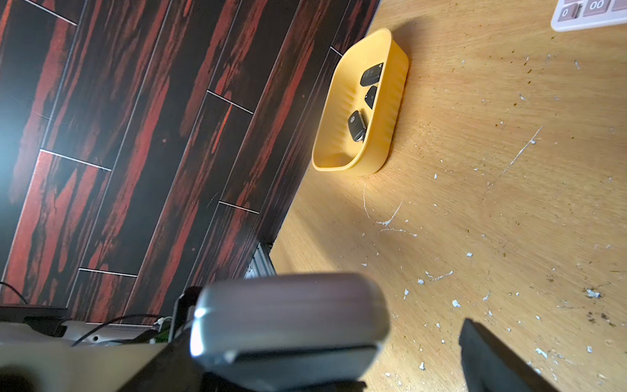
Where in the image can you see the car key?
(290, 322)

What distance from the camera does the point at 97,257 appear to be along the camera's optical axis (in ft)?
2.125

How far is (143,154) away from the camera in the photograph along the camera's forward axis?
23.92 inches

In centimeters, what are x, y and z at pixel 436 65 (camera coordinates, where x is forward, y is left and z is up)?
(41.4, -19.6, 19.3)

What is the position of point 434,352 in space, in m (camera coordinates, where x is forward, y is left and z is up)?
(0.306, -0.137, -0.163)

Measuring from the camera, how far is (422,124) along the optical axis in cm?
40.7

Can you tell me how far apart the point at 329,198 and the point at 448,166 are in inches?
10.25

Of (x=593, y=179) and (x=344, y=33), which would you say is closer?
(x=593, y=179)

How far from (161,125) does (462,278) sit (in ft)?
2.043

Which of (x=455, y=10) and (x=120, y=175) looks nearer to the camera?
(x=455, y=10)

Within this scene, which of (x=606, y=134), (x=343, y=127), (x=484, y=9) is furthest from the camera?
(x=343, y=127)

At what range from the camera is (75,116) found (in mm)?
540

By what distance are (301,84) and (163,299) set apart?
0.637 metres

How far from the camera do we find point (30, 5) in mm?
465

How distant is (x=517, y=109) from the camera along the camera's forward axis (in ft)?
0.966

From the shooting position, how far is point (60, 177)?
22.37 inches

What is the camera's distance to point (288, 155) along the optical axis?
738mm

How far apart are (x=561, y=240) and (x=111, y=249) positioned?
806mm
